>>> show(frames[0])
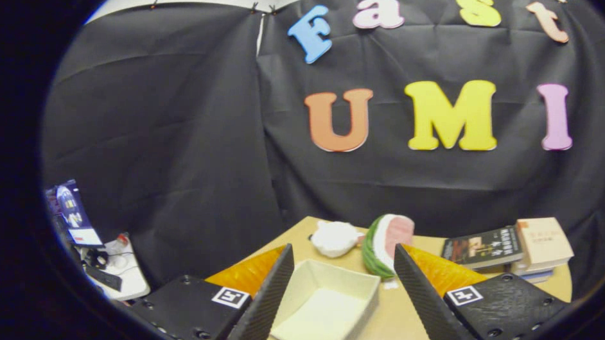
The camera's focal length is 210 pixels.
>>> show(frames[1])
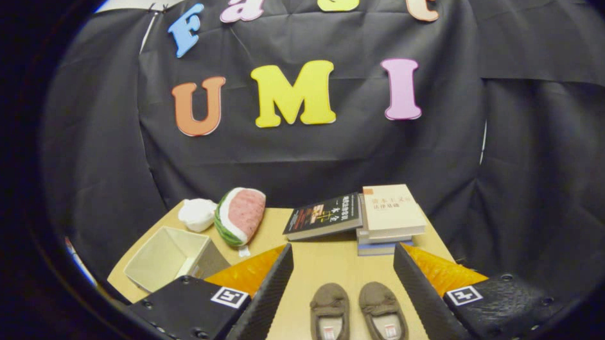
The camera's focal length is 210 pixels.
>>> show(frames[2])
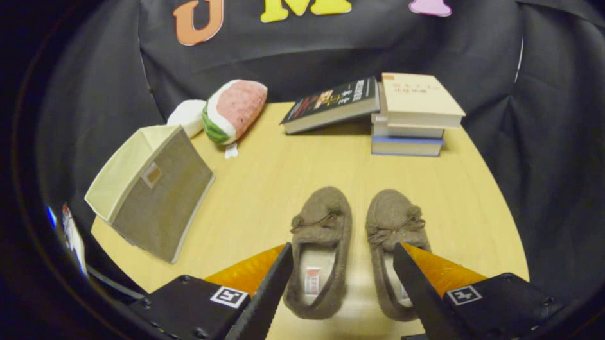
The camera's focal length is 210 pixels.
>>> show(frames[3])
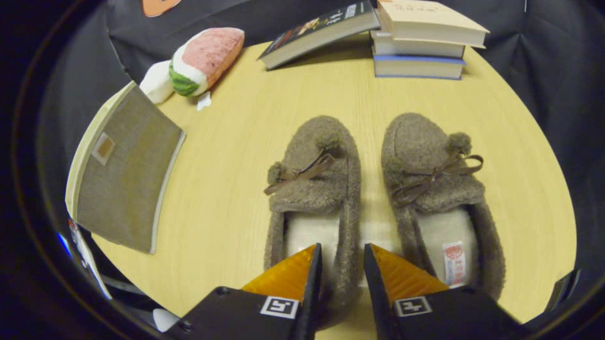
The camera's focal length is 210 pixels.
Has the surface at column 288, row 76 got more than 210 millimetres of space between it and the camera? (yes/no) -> Yes
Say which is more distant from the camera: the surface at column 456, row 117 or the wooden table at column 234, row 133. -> The wooden table at column 234, row 133 is farther.
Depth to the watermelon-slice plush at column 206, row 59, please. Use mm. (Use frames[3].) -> 374 millimetres from the camera.
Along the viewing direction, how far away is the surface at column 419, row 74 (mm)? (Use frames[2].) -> Depth: 622 millimetres.
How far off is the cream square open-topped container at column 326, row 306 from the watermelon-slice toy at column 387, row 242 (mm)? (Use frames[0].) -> That's roughly 277 millimetres.
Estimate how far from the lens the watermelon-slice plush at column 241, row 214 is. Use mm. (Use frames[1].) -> I'd estimate 657 millimetres.
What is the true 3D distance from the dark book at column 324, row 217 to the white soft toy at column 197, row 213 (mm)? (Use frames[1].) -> Estimated: 473 millimetres.
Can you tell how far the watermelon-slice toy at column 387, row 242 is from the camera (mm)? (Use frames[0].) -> Estimated at 519 millimetres.
